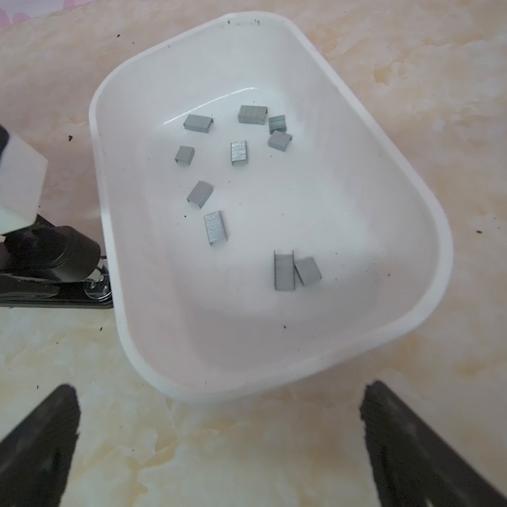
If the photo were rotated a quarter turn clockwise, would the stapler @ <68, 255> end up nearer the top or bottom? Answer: top
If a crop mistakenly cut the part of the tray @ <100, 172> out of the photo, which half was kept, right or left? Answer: right
